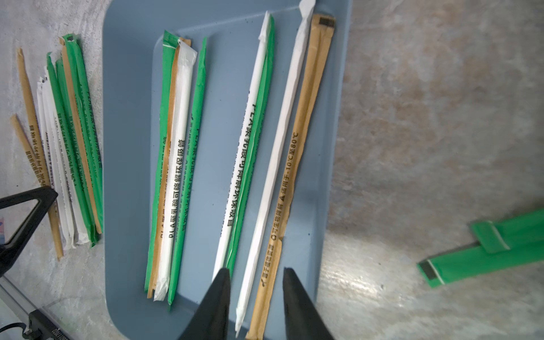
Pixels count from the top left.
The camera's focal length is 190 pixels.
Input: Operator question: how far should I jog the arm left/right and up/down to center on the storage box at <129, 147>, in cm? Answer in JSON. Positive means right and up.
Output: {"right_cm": -12.5, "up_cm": 2.6}
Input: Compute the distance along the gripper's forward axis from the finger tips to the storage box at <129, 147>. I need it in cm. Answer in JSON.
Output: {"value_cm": 10.6}
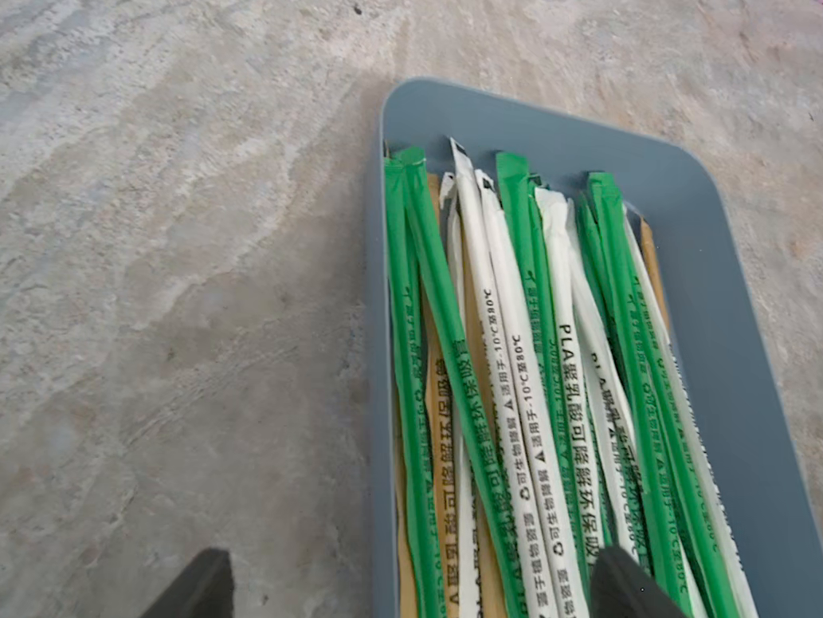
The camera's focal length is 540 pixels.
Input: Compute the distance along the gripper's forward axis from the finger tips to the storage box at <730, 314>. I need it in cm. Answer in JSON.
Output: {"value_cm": 15.7}
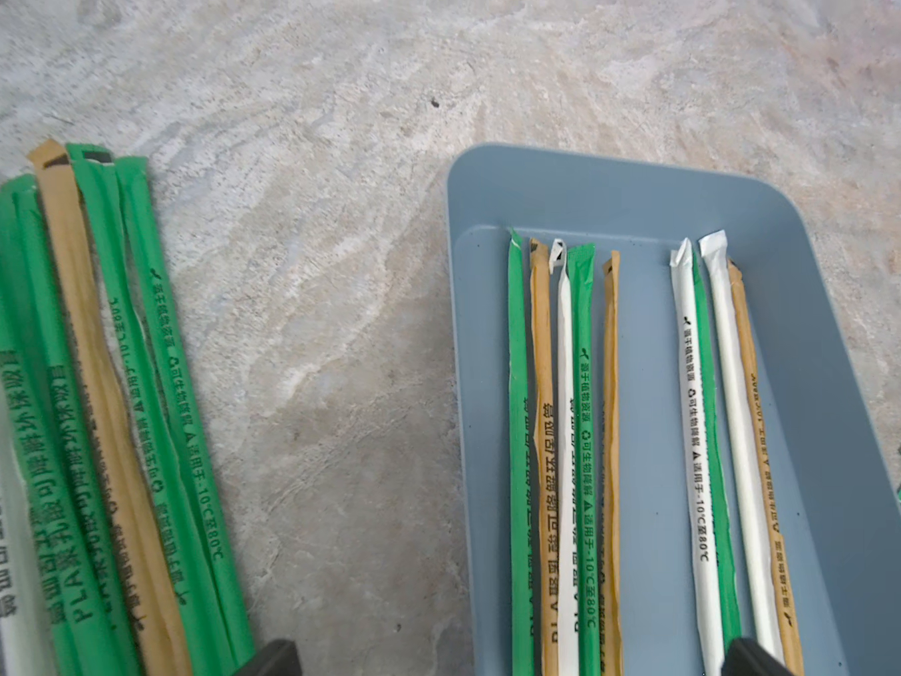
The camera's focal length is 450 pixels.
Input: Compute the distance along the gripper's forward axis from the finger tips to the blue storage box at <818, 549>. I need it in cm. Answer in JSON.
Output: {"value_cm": 9.9}
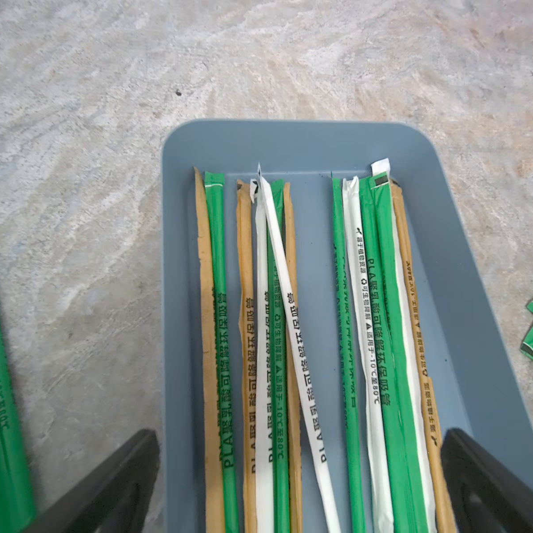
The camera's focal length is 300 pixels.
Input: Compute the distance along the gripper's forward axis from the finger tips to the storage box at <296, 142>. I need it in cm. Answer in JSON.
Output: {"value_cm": 16.2}
